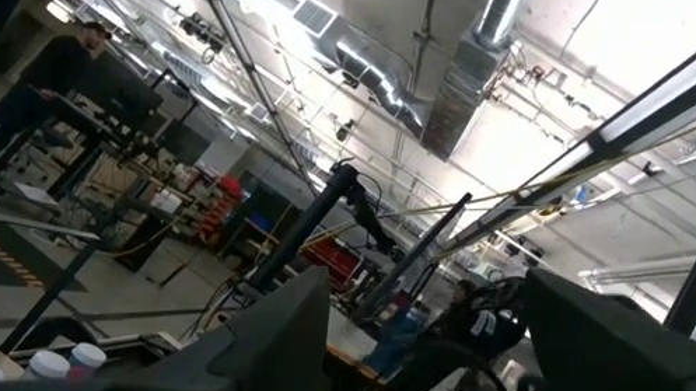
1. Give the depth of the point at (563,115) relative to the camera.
2.71 metres.
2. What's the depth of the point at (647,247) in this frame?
3.28 metres.
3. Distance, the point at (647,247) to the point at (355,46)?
2.67 metres.
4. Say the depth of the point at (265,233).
4.38 metres.
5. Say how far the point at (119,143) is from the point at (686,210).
3.92 metres.
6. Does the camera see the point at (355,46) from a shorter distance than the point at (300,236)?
Nope.
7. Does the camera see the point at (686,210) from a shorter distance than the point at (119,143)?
Yep.
